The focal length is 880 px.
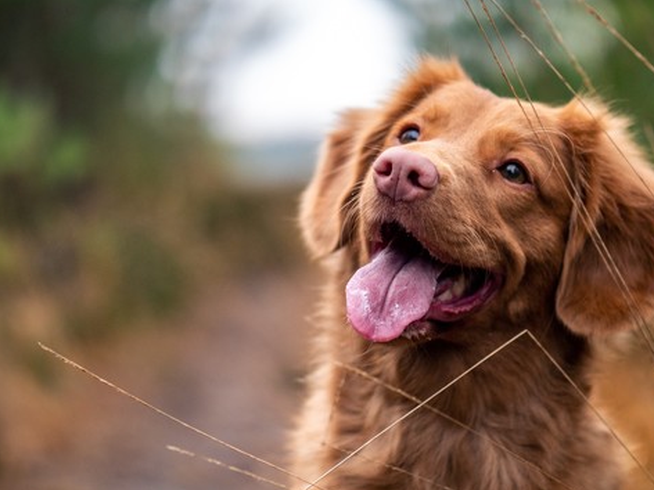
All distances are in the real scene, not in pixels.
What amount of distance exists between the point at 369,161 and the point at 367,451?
0.99m

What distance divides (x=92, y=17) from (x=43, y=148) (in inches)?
74.6

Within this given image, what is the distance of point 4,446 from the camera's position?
4.71 metres

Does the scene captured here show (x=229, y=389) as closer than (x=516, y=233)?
No

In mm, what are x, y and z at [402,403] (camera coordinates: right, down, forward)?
(228, 480, 2660)

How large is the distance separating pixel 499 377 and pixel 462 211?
594 mm

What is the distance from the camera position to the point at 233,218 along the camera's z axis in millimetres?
12774

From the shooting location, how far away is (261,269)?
12.9 metres

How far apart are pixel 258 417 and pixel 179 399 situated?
643 millimetres

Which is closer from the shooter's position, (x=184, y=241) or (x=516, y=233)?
(x=516, y=233)

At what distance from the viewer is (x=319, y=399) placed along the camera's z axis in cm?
296

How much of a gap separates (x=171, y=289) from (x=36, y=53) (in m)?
2.47

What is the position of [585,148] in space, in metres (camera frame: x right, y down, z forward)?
(0.81, -0.30, 2.75)

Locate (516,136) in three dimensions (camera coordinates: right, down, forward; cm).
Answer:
(56, -32, 259)

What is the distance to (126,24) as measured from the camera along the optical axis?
8.35 metres

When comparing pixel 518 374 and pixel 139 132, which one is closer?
pixel 518 374

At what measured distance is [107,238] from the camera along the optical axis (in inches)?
292

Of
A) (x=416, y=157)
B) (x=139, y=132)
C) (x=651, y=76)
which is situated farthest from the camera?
(x=139, y=132)

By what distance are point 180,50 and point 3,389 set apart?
570 centimetres

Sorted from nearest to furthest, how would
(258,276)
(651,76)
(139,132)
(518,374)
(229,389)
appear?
(518,374) < (651,76) < (229,389) < (139,132) < (258,276)

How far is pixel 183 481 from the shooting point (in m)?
4.99

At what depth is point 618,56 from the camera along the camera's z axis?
19.0ft

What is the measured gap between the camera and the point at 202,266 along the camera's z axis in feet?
33.4
